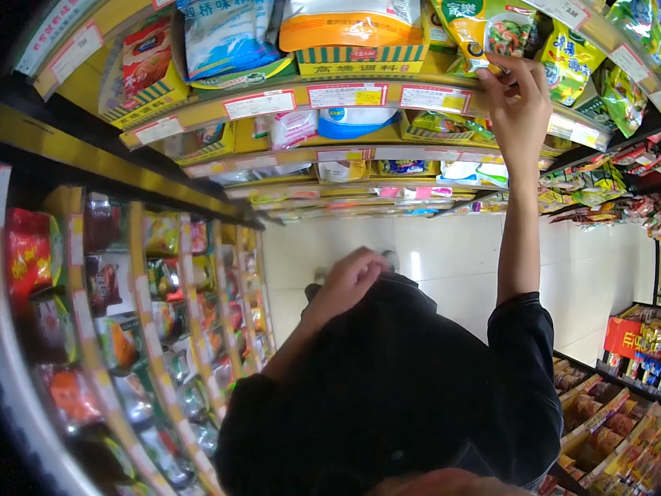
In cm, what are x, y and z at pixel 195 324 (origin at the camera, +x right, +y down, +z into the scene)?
(-43.3, 24.0, 70.1)

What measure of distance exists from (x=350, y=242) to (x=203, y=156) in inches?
44.29

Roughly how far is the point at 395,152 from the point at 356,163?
0.466 ft

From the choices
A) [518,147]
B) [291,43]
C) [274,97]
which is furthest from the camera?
[274,97]

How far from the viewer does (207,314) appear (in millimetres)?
820

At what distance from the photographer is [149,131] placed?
0.27 m

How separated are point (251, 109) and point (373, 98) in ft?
0.50

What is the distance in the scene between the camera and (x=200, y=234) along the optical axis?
858 millimetres

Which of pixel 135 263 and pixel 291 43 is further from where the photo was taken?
pixel 135 263

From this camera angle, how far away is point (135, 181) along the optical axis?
610 mm

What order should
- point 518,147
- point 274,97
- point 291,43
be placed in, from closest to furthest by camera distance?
point 291,43 → point 518,147 → point 274,97

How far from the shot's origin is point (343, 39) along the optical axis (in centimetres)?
16.5

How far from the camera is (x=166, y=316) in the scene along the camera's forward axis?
61.1 cm

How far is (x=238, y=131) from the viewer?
0.44m

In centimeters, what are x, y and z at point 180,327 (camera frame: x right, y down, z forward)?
(-45.9, 23.9, 64.3)

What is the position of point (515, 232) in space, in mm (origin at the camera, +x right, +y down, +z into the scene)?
(248, -20, 276)

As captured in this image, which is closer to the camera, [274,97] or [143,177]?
[274,97]

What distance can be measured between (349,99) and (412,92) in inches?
3.02

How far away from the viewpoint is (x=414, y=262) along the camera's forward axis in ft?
12.96

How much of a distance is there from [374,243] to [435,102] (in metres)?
1.23

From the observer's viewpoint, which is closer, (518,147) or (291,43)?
(291,43)

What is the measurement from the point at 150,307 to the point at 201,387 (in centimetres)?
33.7

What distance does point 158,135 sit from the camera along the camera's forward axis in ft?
0.92
